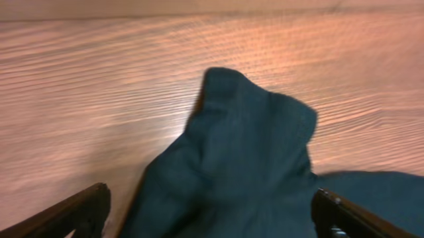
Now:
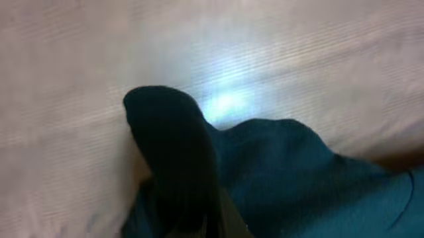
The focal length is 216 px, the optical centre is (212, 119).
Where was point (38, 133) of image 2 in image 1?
[24, 182]
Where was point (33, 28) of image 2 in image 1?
[46, 74]
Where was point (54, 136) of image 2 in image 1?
[43, 186]
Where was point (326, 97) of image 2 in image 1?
[315, 166]
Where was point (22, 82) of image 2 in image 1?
[21, 126]
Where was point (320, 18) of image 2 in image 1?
[310, 95]
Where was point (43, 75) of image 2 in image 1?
[45, 120]
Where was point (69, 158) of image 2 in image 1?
hidden
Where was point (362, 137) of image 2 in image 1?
hidden
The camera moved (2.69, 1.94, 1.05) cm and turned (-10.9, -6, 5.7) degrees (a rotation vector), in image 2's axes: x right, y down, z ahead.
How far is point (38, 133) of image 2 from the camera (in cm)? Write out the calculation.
Match in image 1: (24, 182)
Lens distortion: small
Without the rotation = (24, 182) rotated by (10.9, 6, -5.7) degrees = (71, 151)
Shift in x = 71 - 38 = 33 px
Pixels from centre = 71 - 212 = -141 px
Depth = (focal length * move right - pixels from centre * move ahead) / shift = (216 * 2.69 - (-141) * 1.05) / 33 = (581.04 - (-148.05)) / 33 = 729.09 / 33 = 22.1 cm
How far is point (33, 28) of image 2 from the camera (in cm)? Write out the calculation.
Match in image 1: (46, 74)
Lens distortion: small
Without the rotation = (46, 74) rotated by (10.9, 6, -5.7) degrees = (67, 50)
Shift in x = 67 - 33 = 34 px
Pixels from centre = 67 - 212 = -145 px
Depth = (focal length * move right - pixels from centre * move ahead) / shift = (216 * 2.69 - (-145) * 1.05) / 34 = (581.04 - (-152.25)) / 34 = 733.29 / 34 = 21.6 cm
